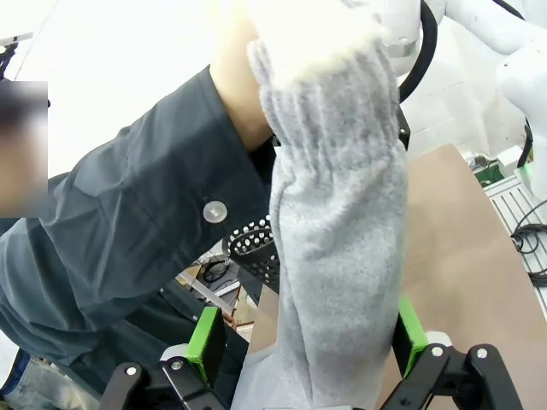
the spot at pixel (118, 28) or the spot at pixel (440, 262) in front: spot at pixel (440, 262)
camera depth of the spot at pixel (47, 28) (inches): 58.5
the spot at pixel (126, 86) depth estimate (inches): 69.0
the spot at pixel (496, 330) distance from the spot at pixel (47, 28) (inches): 105.3
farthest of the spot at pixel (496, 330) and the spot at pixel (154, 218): spot at pixel (496, 330)
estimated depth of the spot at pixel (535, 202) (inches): 23.1
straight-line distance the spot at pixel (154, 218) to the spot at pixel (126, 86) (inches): 79.1
